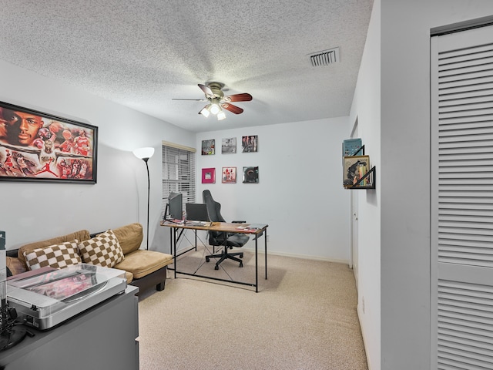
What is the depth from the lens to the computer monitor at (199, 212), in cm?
328.7
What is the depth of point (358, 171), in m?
1.52
